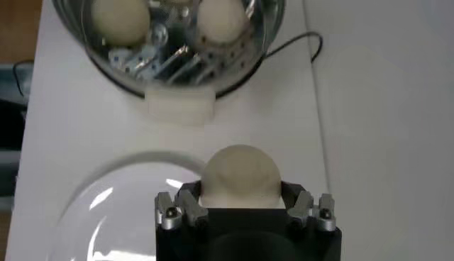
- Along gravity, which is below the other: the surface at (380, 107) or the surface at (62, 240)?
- the surface at (380, 107)
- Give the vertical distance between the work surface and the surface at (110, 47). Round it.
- 15 centimetres
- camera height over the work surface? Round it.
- 47 centimetres
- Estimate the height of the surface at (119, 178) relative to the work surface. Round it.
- 2 centimetres
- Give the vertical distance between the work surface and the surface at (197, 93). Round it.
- 20 centimetres
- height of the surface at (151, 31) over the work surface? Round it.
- 15 centimetres
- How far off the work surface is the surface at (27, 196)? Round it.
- 0 centimetres
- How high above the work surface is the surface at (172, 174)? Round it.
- 2 centimetres
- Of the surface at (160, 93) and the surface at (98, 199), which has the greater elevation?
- the surface at (160, 93)
